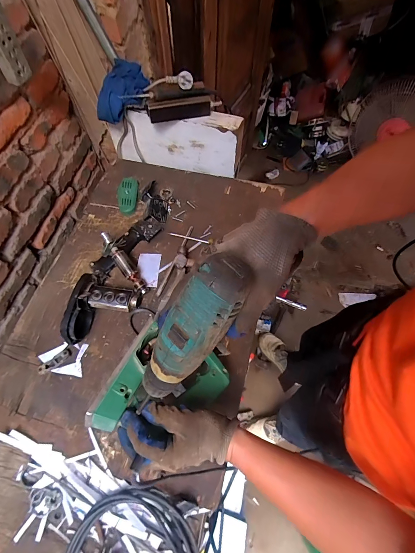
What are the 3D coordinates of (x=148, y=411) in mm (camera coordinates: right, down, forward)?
(-79, 180, 368)

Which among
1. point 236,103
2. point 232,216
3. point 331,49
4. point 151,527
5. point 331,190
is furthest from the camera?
point 331,49

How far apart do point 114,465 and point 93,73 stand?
92.8 cm

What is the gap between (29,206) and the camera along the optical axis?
74.5 cm

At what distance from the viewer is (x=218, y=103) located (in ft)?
2.165

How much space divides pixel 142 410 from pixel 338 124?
191.9 cm

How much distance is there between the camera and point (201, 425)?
0.354 m

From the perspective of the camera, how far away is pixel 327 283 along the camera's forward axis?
4.805 ft

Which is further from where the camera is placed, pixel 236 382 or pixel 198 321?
pixel 236 382

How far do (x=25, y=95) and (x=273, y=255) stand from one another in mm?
786

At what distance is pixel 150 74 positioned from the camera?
88.6cm

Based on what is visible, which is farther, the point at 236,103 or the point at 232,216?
the point at 236,103

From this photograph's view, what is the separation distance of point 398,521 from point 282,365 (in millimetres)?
961

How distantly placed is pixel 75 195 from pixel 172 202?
437 millimetres

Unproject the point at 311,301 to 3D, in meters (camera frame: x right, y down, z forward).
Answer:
(0.533, 0.129, 1.418)

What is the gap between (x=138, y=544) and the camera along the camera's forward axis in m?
0.425

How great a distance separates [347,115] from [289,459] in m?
1.876

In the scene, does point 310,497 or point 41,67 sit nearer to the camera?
point 310,497

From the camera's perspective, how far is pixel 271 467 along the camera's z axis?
1.104 feet

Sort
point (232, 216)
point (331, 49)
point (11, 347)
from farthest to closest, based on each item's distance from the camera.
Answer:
point (331, 49) → point (232, 216) → point (11, 347)

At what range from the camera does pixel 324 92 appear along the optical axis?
1772mm

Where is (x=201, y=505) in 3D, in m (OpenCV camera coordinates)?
(-0.010, 0.371, 0.446)

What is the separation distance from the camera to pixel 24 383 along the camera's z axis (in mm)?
517
